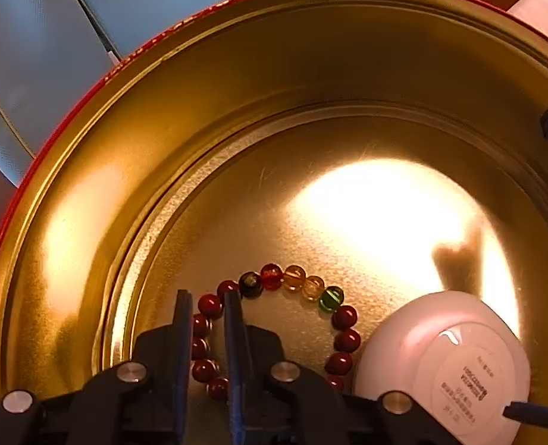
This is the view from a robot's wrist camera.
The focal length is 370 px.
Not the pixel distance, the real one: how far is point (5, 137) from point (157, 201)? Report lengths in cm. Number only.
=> 31.0
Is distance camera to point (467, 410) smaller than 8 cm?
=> no
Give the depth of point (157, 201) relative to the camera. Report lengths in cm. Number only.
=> 17.0
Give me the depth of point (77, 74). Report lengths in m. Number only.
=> 0.383
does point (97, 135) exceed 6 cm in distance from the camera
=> yes
